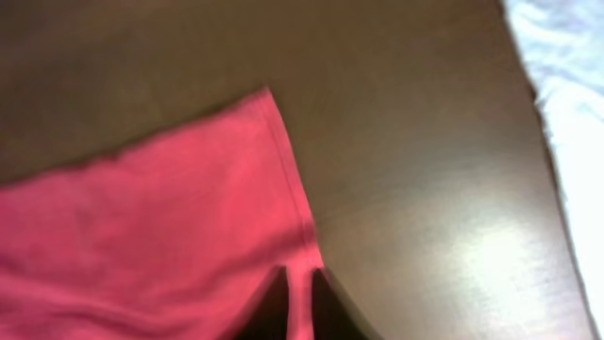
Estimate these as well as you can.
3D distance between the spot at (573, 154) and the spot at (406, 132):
0.166 metres.
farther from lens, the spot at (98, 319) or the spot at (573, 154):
The spot at (98, 319).
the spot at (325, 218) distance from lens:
0.334 metres.
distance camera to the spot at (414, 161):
0.318 metres.
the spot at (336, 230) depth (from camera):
0.336 metres.
